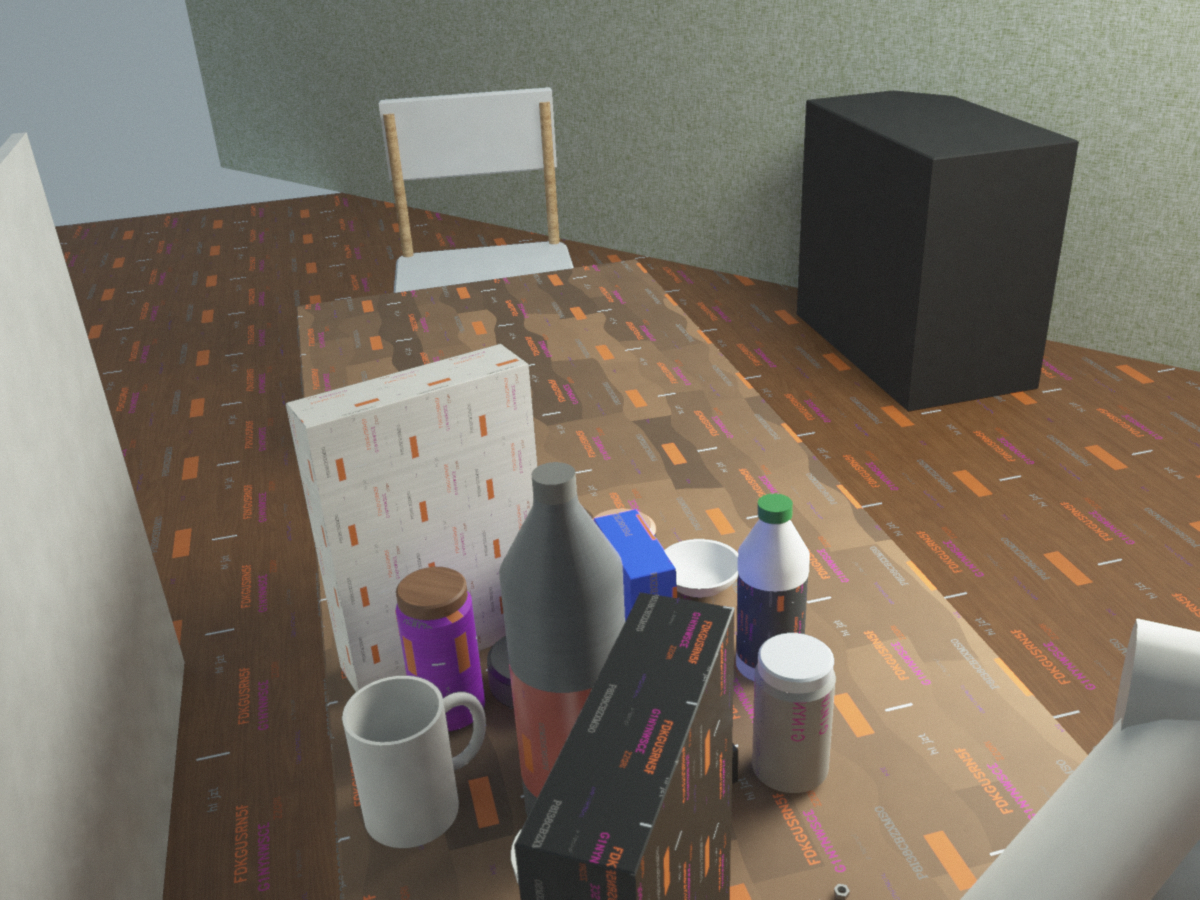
How much depth separates the box seen at <415, 493> from the bowl seen at <703, 567>? Answer in mm. Answer: about 207 mm
Which is the far one, the mug seen at <412, 766> or the bottle seen at <770, 581>? Answer: the bottle
Camera distance of the surface at <496, 657>? Answer in mm. Answer: about 1008 mm
